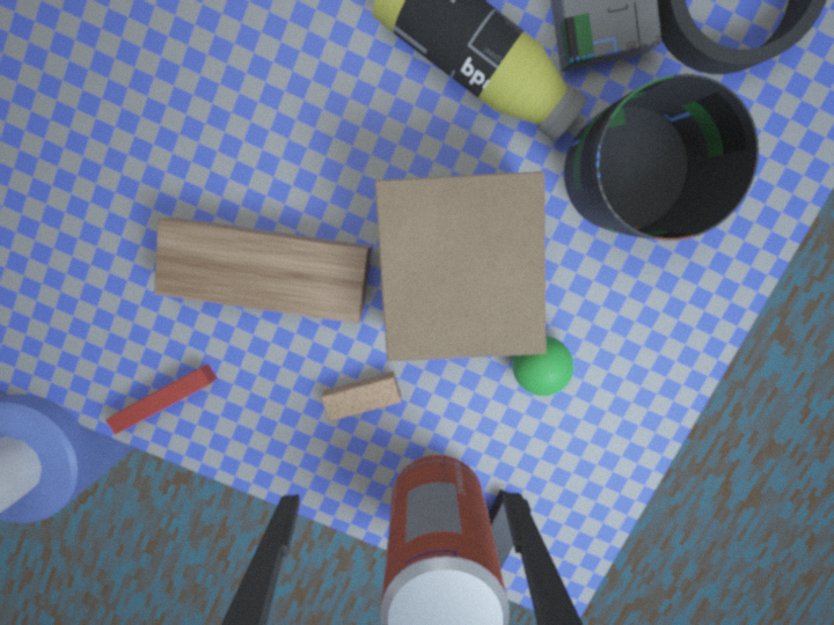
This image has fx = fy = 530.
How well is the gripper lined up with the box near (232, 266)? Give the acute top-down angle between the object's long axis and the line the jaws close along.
approx. 8 deg

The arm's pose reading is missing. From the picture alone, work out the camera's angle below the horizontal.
approx. 79 deg

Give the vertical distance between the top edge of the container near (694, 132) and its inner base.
approx. 6.8 cm

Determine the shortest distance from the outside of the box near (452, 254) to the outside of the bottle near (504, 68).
approx. 2.6 cm

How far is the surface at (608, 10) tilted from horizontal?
approx. 0 deg

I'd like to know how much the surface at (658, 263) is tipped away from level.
approx. 0 deg

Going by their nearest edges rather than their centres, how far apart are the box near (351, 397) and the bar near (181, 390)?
approx. 7.5 cm

